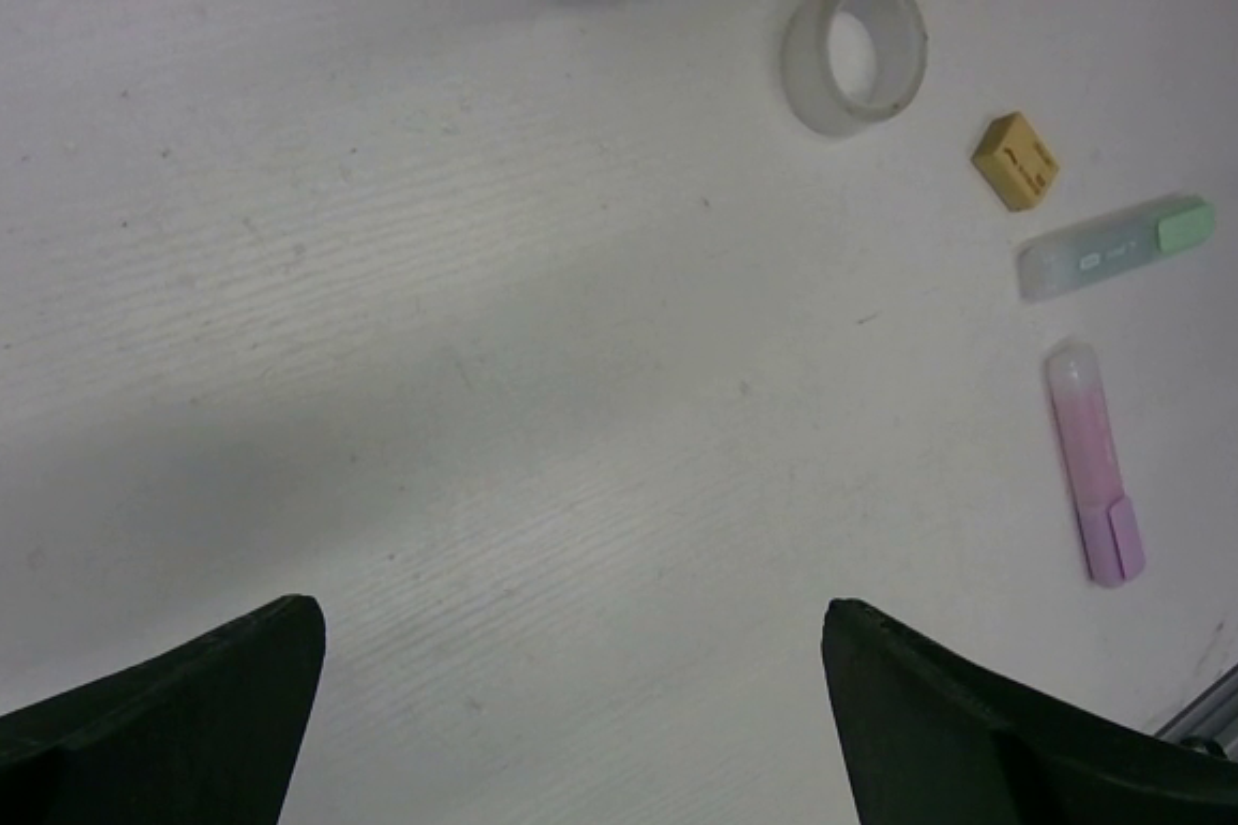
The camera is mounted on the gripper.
If I push the small tan block at (1016,161) from its left side, will it move away from the centre or toward the centre of the photo?
Options: away from the centre | toward the centre
away from the centre
If the gripper ignored the item closer to the image's top edge, which of the pink highlighter at (1095,466) or the small tan block at (1016,161) would it pick?
Options: the pink highlighter | the small tan block
the pink highlighter
Suppose another picture is butted against this photo's left edge. Is the small tan block at (1016,161) nearer that shared border than the opposite edge?
Options: yes | no
no
